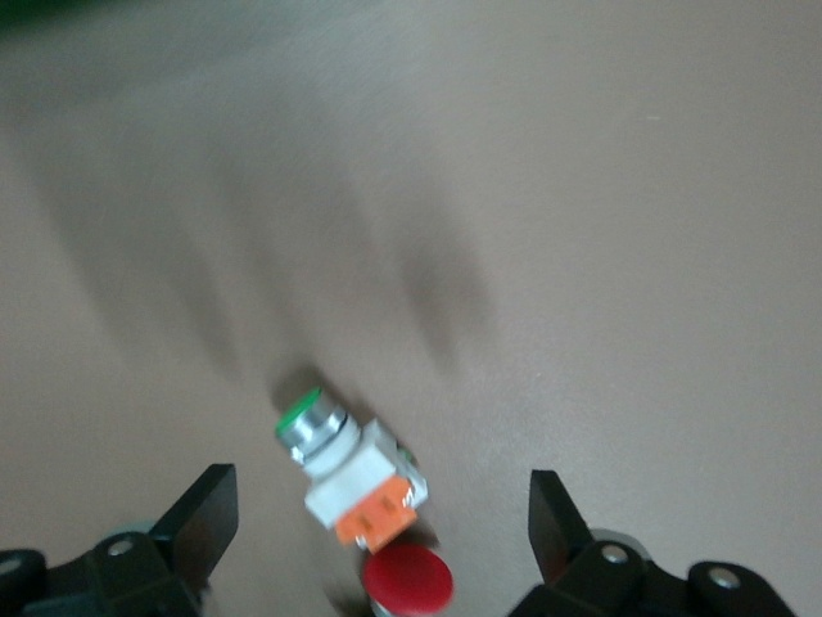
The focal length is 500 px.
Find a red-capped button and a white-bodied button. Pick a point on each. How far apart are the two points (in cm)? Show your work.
Red-capped button: at (407, 580), depth ≈ 20.5 cm
White-bodied button: at (349, 467), depth ≈ 19.0 cm
Offset in the image plane ≈ 5.6 cm
Depth offset = 20.5 - 19.0 = 1.5 cm
Distance = sqrt(offset in the image plane^2 + depth offset^2) = sqrt(5.6^2 + 1.5^2) = 5.8 cm
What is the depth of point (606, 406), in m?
0.22
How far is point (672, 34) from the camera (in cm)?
19.8
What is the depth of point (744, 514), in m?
0.23
